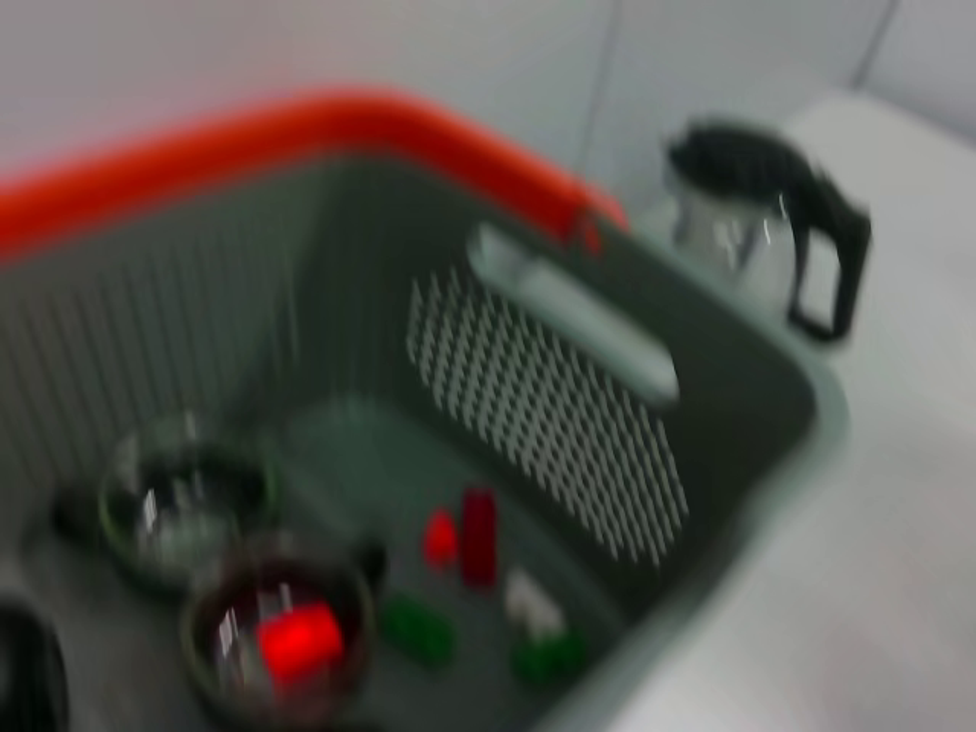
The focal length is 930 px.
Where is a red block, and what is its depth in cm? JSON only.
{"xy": [479, 519], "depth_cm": 45.7}
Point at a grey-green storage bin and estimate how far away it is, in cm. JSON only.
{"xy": [269, 273], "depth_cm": 41.9}
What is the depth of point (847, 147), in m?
0.77
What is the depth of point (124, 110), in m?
0.34
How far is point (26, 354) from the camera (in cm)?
36.0
